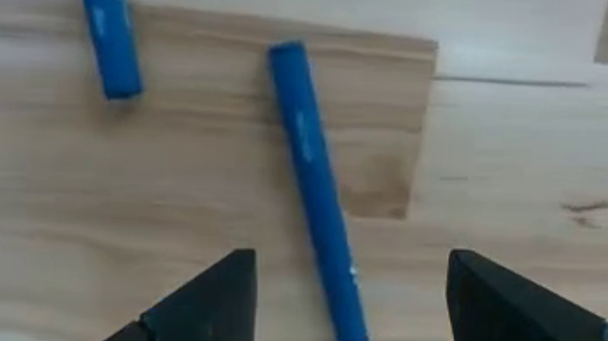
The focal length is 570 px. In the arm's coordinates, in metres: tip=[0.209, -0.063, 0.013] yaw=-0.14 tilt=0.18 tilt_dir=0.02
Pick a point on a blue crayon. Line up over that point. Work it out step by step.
Blue crayon: pixel (289, 62)
Where the gripper would land: (333, 225)
Gap right in the picture ~ -0.009 m
Gap up in the picture ~ 0.038 m
Picture right, in the arm's axes = (cos(yaw), sin(yaw)) = (cos(-0.14), sin(-0.14)) = (0.990, -0.140)
Picture up, in the arm's axes = (-sin(yaw), cos(yaw)) = (0.140, 0.990)
Move = gap right * picture right + gap up * picture up = -0.009 * (0.990, -0.140) + 0.038 * (0.140, 0.990) = (-0.004, 0.039) m
Target = tip + move = (0.209, -0.063) + (-0.004, 0.039) = (0.205, -0.024) m
Length of the move = sqrt((-0.004)**2 + 0.039**2) = 0.039 m
Lined up before the move (within 0.02 m)? 0.039 >= 0.02, so no
